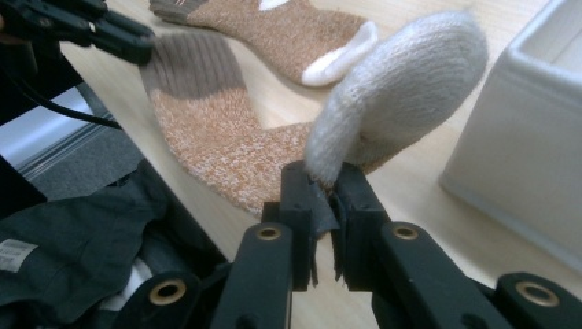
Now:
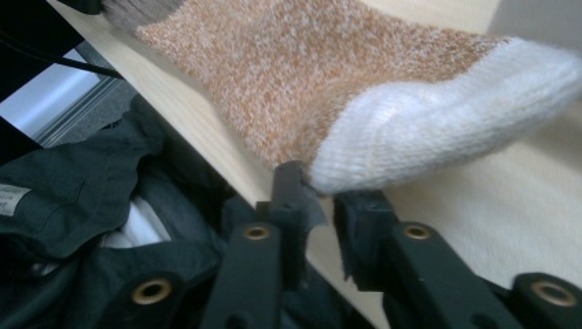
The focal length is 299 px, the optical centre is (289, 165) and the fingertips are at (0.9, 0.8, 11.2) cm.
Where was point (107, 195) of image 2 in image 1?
[111, 257]
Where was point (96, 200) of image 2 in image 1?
[100, 261]
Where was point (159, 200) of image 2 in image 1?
[158, 264]
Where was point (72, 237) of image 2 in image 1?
[75, 300]
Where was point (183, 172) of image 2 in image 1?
[182, 235]
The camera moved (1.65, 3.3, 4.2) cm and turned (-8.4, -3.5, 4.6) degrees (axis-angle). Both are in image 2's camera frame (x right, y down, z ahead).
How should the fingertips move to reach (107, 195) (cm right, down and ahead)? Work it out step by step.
In image 1: (111, 257)
Lens distortion: small
Corrected for the turn = (111, 257) rotated by (8.4, 3.5, -4.6) degrees = (146, 221)
Parallax in x = 146 - 107 = 39 px
Pixels from centre = 146 - 289 = -143 px
Depth = (focal length × move right - pixels from centre × move ahead) / parallax = (299 × 1.65 - (-143) × 4.2) / 39 = (493.35 - (-600.6)) / 39 = 1093.95 / 39 = 28.1 cm
Right of the camera = (x - centre x) × depth / focal length = (107 - 289) × 28.1 / 299 = -17.1 cm
Down from the camera = (y - centre y) × depth / focal length = (195 - 165) × 28.1 / 299 = 2.8 cm
From the fingertips = (right, down, depth) - fingertips = (-17.1, 2.8, 28.1) - (0.9, 0.8, 11.2) = (-18.0, 2.0, 16.9) cm
Is that point where the fingertips would close? no
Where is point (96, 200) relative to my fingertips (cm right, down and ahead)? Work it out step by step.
In image 1: (100, 261)
Lens distortion: small
Corrected for the turn = (100, 261) rotated by (8.4, 3.5, -4.6) degrees = (137, 225)
Parallax in x = 137 - 96 = 41 px
Pixels from centre = 137 - 289 = -152 px
Depth = (focal length × move right - pixels from centre × move ahead) / parallax = (299 × 1.65 - (-152) × 4.2) / 41 = (493.35 - (-638.4)) / 41 = 1131.75 / 41 = 27.6 cm
Right of the camera ≈ -18.0 cm
Down from the camera ≈ 3.3 cm
From the fingertips = (right, down, depth) - fingertips = (-18.0, 3.3, 27.6) - (0.9, 0.8, 11.2) = (-18.9, 2.5, 16.4) cm
Is that point where the fingertips would close? no
